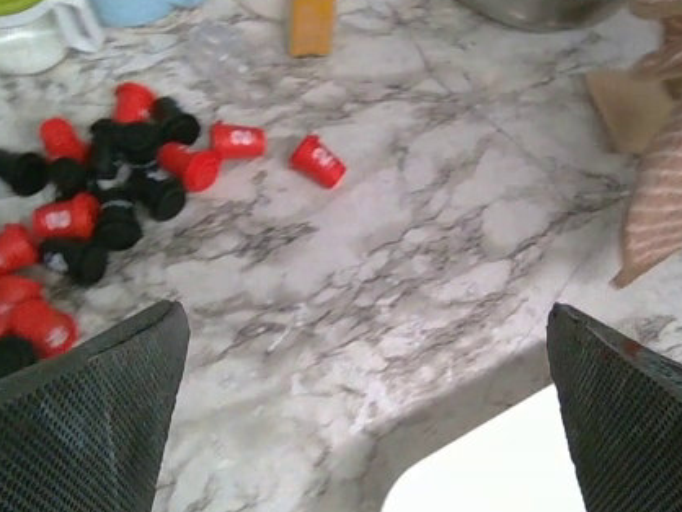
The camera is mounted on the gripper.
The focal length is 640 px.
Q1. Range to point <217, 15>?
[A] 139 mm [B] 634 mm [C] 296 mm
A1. [B]

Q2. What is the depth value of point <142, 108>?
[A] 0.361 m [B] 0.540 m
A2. [B]

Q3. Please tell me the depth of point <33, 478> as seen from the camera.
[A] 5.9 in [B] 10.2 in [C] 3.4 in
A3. [C]

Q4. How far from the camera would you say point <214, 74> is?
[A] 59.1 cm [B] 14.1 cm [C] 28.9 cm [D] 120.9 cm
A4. [A]

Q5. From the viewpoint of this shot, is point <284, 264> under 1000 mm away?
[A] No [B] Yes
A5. [B]

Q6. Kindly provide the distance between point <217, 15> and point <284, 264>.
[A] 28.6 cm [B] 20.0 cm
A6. [A]

